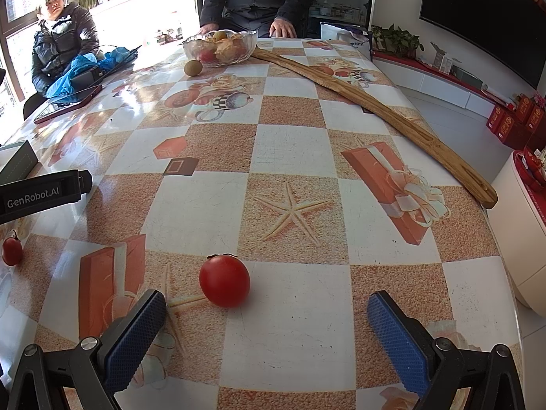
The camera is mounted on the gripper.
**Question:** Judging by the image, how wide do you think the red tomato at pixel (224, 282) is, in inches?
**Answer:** 0.9 inches

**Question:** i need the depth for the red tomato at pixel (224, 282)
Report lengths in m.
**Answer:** 0.100 metres

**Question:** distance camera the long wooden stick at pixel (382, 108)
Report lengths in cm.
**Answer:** 20.8 centimetres

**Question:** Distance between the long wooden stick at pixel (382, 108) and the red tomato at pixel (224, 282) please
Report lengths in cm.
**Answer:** 22.4 centimetres

